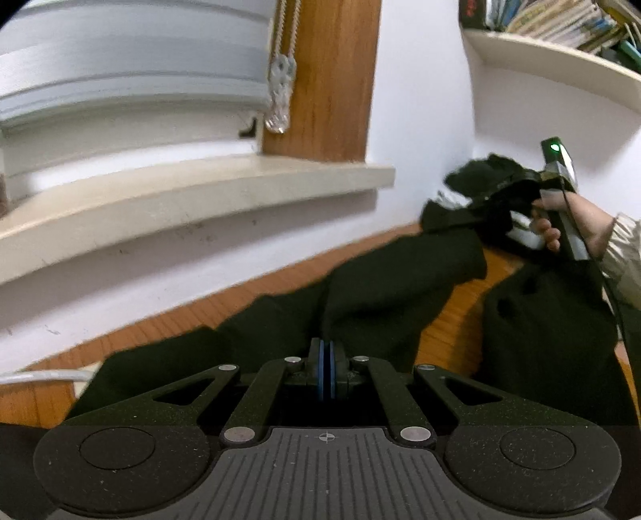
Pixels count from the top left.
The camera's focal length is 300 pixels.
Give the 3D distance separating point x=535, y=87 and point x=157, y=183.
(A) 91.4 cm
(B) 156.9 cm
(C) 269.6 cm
(A)

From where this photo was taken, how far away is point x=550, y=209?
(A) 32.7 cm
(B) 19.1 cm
(A)

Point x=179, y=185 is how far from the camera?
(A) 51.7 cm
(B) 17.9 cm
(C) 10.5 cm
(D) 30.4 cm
(B)

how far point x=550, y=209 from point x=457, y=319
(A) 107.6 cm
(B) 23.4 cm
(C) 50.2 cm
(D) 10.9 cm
(B)

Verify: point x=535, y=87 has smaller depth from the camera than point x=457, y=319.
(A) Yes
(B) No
(B)

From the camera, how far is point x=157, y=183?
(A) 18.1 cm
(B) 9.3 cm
(A)

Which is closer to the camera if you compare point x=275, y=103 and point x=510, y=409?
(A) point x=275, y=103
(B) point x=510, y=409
(B)

